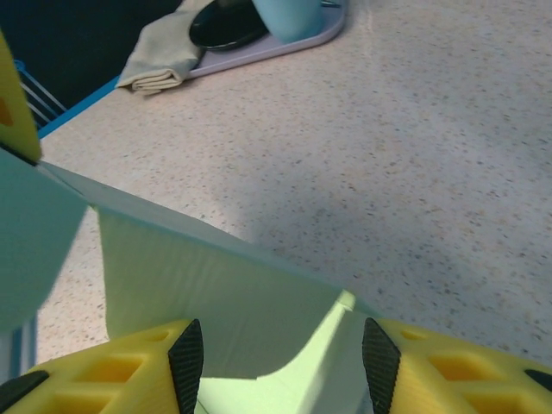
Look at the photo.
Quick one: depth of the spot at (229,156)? That's 36.0 centimetres.
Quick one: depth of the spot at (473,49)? That's 31.8 centimetres.
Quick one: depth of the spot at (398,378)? That's 6.8 centimetres.
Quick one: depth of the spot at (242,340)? That's 11.0 centimetres.
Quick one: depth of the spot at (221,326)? That's 10.3 centimetres.
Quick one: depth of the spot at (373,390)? That's 8.5 centimetres.
